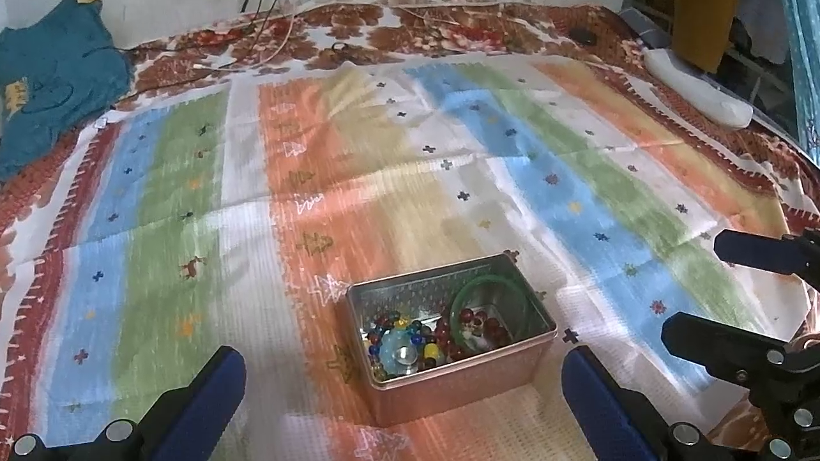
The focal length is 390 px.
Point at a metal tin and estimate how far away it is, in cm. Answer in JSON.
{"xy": [419, 295], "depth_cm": 33.1}
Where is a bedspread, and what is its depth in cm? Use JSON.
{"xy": [191, 223], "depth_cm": 41.8}
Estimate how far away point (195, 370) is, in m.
0.293
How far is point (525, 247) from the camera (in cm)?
41.4
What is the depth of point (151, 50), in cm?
82.2
